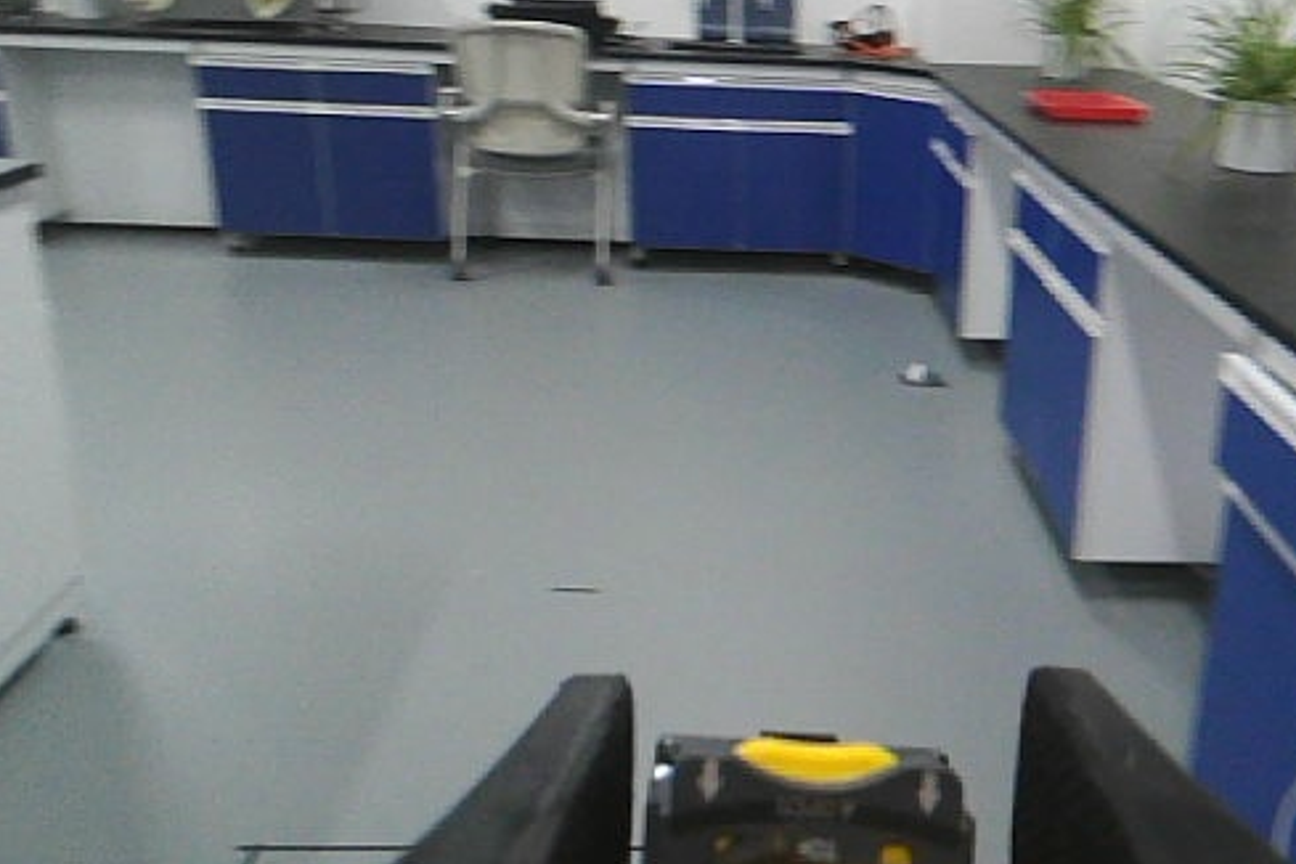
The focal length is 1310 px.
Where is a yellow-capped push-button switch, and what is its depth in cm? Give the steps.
Location: (801, 761)
Opposite edges: (737, 757), (891, 766)
Apparent span = sqrt((891 - 737)^2 + (766 - 757)^2) = 154 px
Physical span ≈ 1.5 cm
Distance = focal length * physical span / apparent span = 1310 * 1.5 / 154 = 12.8 cm
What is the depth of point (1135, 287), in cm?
225.6
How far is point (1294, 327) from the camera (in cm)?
142.9
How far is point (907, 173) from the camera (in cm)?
454.2
